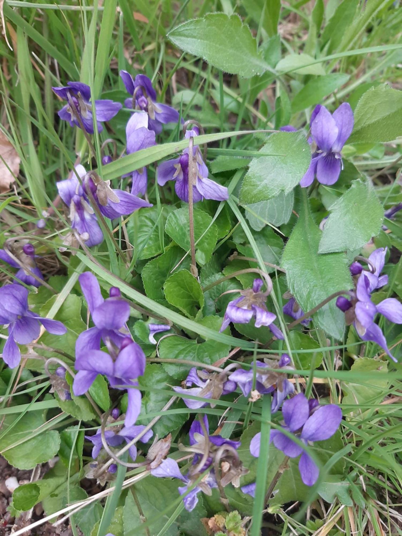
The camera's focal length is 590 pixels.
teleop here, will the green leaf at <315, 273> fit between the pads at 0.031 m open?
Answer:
yes
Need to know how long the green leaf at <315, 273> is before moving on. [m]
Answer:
0.04 m, roughly.
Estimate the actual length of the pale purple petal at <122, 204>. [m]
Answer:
Estimated 0.01 m.
